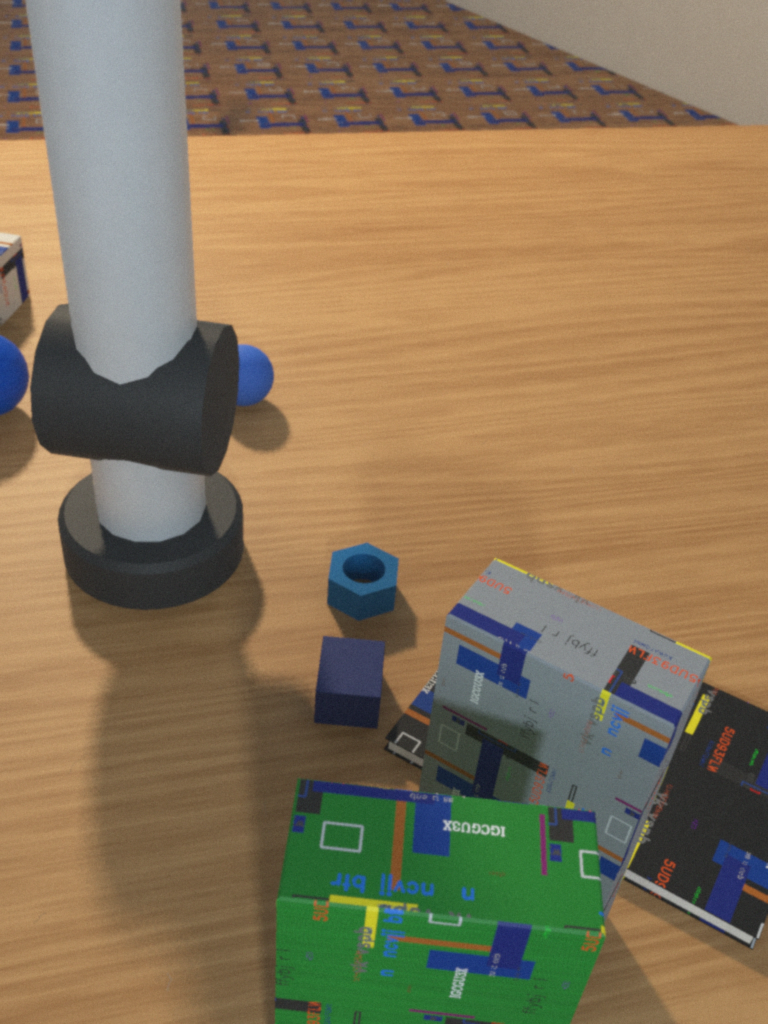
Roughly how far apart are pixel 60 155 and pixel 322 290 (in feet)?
1.46

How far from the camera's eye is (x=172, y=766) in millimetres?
516

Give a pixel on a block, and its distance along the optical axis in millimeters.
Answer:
(349,682), 532 millimeters

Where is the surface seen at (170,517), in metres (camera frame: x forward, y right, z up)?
(0.580, -0.117, -0.003)

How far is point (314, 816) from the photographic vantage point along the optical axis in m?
0.30

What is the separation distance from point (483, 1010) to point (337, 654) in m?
0.25

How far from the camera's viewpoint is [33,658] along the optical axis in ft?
1.84

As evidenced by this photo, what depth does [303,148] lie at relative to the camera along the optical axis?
111.4 cm

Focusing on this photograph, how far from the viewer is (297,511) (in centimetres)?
66.8

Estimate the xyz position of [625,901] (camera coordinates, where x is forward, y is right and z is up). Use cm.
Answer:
(47.9, 10.9, -17.6)

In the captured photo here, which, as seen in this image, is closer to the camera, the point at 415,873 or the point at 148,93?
the point at 415,873

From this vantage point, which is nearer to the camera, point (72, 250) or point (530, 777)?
point (530, 777)

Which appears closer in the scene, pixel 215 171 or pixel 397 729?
pixel 397 729

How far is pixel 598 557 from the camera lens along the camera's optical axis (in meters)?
0.66

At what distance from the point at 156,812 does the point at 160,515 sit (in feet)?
0.53

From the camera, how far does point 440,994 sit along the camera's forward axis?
12.17 inches

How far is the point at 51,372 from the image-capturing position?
51.9cm

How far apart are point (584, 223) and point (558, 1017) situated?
0.84 metres
